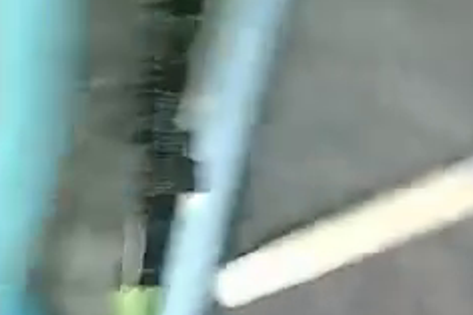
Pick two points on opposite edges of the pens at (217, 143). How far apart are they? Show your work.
True size ≈ 1.4 cm
Opposite edges: (191, 136), (249, 152)
Size in the image = sqrt((249 - 191)^2 + (152 - 136)^2) = 60 px
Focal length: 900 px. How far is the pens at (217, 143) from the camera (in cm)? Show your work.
Distance = focal length * true size / size in the image = 900 * 1.4 / 60 = 21.0 cm
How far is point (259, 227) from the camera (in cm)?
22.4
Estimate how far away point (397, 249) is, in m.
0.22
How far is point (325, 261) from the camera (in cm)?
21.8
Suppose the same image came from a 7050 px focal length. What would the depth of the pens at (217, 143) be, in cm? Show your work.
Distance = focal length * true size / size in the image = 7050 * 1.4 / 60 = 164.5 cm
